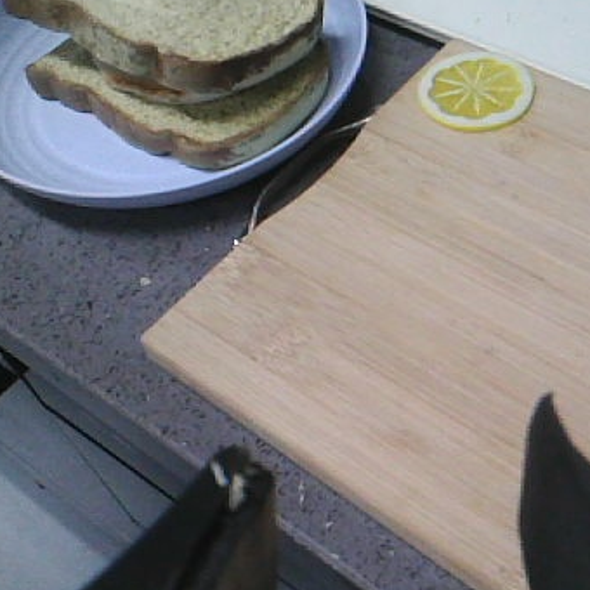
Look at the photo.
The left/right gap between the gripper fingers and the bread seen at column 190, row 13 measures 95 millimetres left.
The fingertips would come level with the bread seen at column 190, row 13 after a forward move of 334 millimetres.
